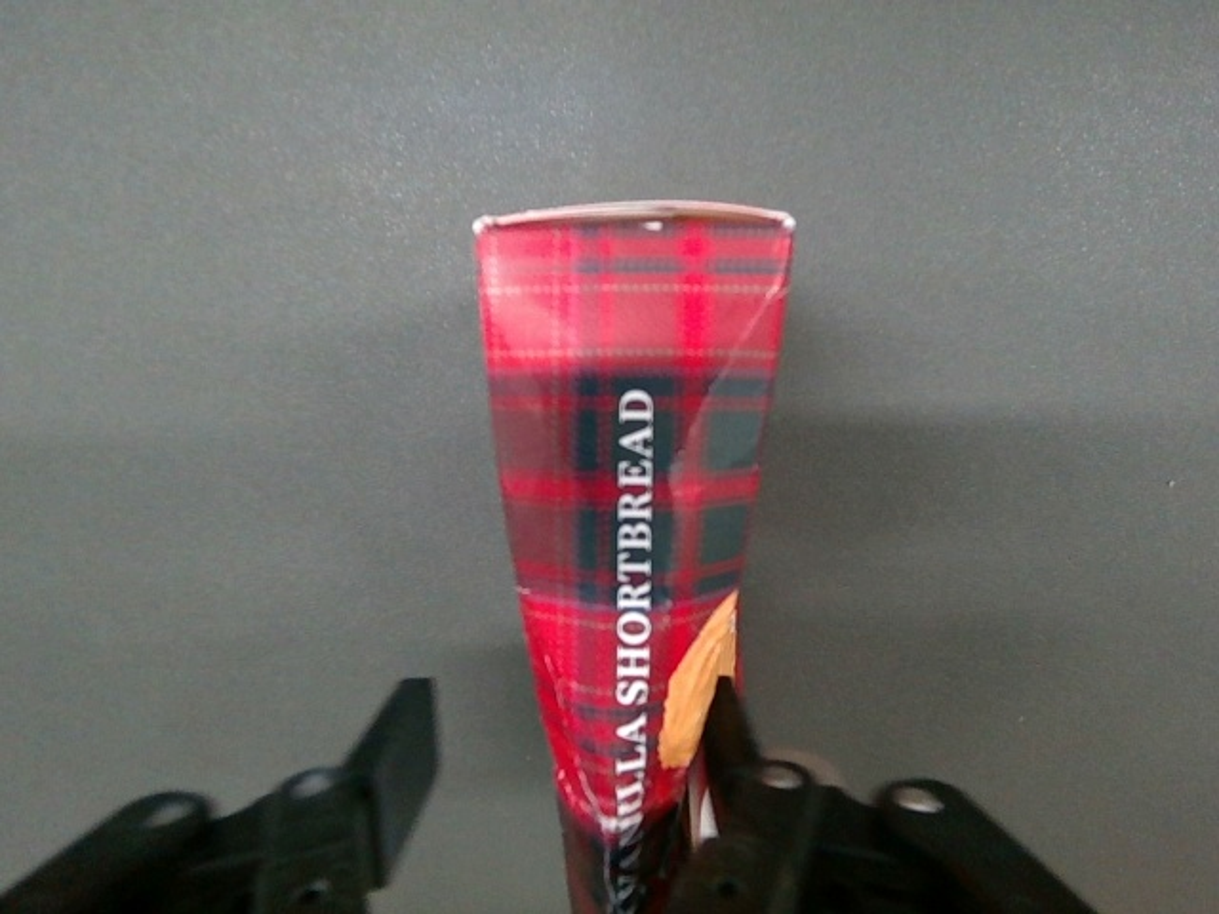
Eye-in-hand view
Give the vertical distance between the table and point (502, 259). 99 mm
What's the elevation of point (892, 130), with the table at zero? 0 mm
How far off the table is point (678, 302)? 100 mm
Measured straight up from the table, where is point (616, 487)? 100 mm
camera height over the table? 197 mm
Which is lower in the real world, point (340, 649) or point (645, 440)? point (340, 649)
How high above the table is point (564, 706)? 97 mm
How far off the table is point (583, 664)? 98 mm
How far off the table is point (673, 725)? 96 mm
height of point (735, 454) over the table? 96 mm
